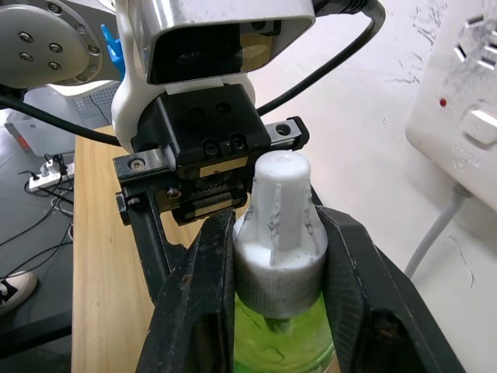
The longest measurement of the white cap is around 0.044 m.
To grasp the white cap, the gripper must open about 0.024 m.
Measured from the camera, the white cap is 0.074 m away.
